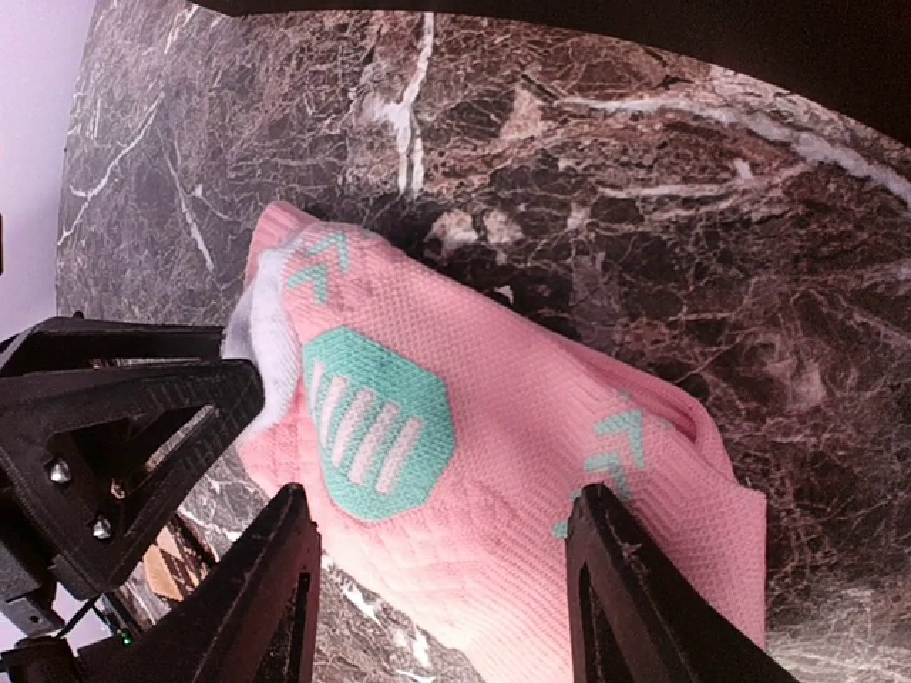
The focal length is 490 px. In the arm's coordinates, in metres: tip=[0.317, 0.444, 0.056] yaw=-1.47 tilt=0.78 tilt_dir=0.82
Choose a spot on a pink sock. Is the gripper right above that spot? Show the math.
Pink sock: at (441, 427)
Where the gripper would land: (511, 477)
Error right in the image ≈ -0.017 m
Error up in the image ≈ 0.009 m
Image right, in the arm's axes = (cos(yaw), sin(yaw)) = (cos(-1.47), sin(-1.47)) = (0.101, -0.995)
Image up, in the arm's axes = (-sin(yaw), cos(yaw)) = (0.995, 0.101)
Move = error right · image right + error up · image up = -0.017 · (0.101, -0.995) + 0.009 · (0.995, 0.101) = (0.007, 0.018) m
New position = tip + move = (0.317, 0.444) + (0.007, 0.018) = (0.324, 0.462) m
Length of the move = √(0.007² + 0.018²) = 0.019 m
Lined up (within 0.02 m)? 0.019 < 0.02, so yes
